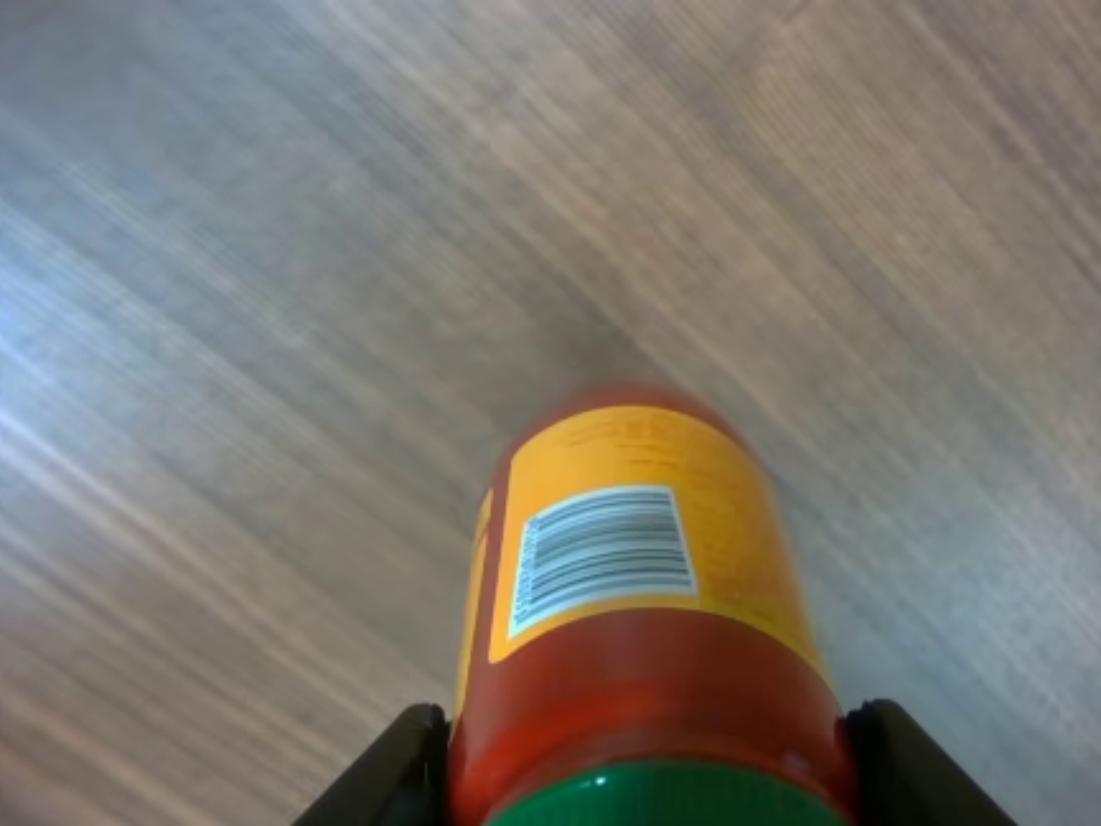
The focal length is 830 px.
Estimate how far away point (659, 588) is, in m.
0.087
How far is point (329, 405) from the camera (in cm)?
23.2
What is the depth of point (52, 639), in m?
0.251
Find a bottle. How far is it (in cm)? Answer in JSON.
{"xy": [649, 776], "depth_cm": 6.7}
